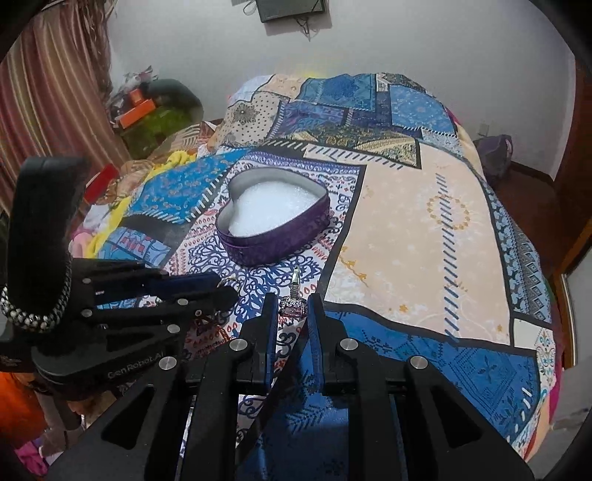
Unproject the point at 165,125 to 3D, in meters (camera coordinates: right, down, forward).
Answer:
(-0.912, -0.880, 1.353)

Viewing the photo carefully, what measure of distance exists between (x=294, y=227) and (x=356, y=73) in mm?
1439

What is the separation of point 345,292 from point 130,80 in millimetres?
2072

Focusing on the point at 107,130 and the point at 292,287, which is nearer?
the point at 292,287

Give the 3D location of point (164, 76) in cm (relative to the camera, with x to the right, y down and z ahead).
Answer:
(-103.6, -140.7, 130.6)

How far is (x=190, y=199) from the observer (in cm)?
27.9

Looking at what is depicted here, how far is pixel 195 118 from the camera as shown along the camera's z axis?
5.298 feet

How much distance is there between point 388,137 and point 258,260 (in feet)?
0.894

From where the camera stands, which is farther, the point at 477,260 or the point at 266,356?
the point at 477,260

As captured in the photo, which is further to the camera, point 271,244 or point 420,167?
point 420,167

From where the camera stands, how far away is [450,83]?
867mm

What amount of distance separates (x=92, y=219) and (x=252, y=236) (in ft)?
3.091

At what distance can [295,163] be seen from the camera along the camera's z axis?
11.17 inches

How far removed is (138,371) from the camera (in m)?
0.076

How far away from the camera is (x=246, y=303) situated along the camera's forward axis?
0.163 m

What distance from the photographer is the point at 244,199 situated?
213mm

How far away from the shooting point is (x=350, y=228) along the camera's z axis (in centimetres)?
20.2

